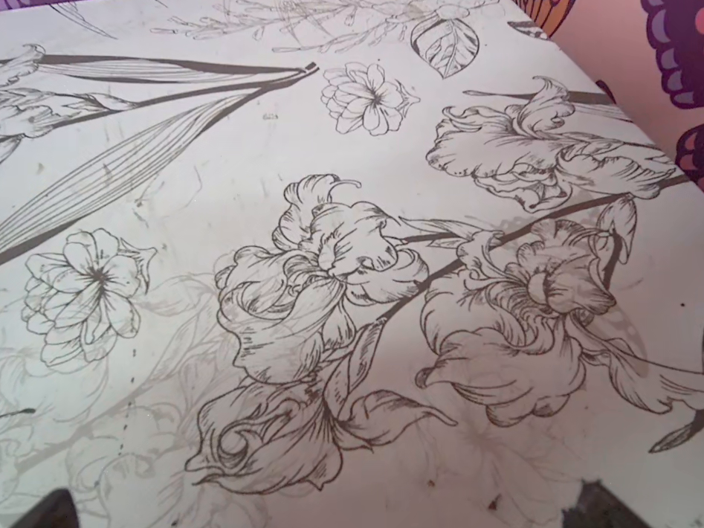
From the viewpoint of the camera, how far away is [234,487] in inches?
6.69

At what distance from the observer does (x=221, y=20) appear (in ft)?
1.105

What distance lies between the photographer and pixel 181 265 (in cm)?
21.9

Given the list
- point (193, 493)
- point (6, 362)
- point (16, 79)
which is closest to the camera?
point (193, 493)

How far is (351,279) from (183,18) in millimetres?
235

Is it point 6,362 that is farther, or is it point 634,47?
point 634,47

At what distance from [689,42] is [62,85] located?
36.7 cm

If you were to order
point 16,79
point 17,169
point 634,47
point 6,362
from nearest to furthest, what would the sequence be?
point 6,362 → point 17,169 → point 16,79 → point 634,47

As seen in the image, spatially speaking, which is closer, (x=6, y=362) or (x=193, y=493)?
(x=193, y=493)

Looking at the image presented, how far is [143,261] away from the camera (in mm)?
219

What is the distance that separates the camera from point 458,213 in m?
0.245

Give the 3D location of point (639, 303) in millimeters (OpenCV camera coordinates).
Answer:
(121, 15, 221)

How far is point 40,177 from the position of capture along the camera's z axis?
9.66 inches

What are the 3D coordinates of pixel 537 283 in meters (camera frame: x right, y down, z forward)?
(0.080, 0.007, 0.224)

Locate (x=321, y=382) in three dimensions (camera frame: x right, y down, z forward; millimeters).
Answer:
(-12, 41, 193)

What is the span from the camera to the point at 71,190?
241mm

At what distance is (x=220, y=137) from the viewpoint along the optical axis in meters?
0.268

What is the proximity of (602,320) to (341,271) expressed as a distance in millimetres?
110

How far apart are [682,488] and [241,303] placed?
0.169 m

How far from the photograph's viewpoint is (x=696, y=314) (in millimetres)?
219

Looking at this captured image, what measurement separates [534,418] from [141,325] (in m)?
0.155

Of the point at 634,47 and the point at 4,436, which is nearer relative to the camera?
the point at 4,436

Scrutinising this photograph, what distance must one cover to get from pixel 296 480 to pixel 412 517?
4.0 cm
